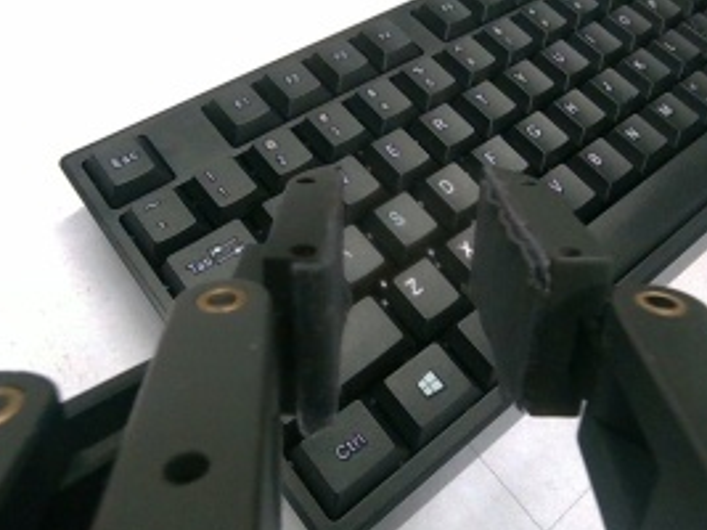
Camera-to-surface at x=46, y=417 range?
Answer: 62 millimeters
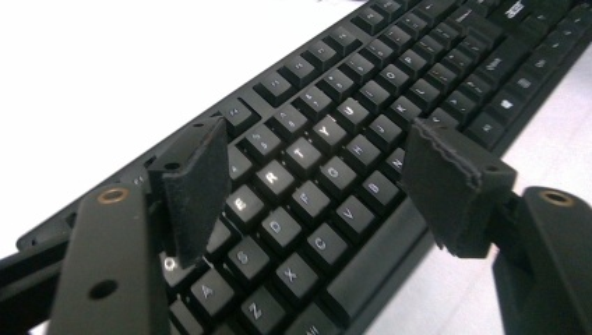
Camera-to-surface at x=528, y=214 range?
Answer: 66 millimeters
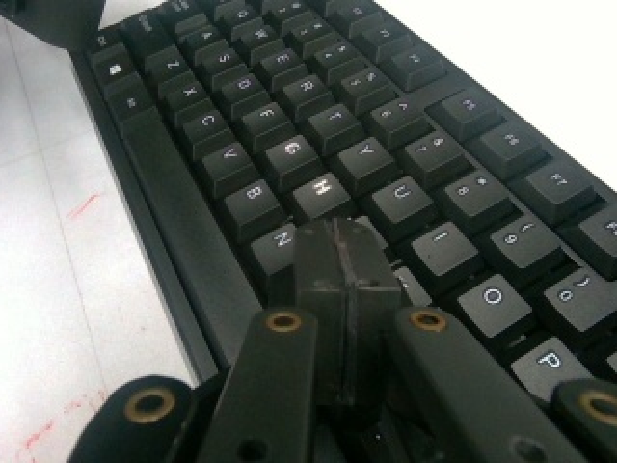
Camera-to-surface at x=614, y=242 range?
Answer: 112 millimeters
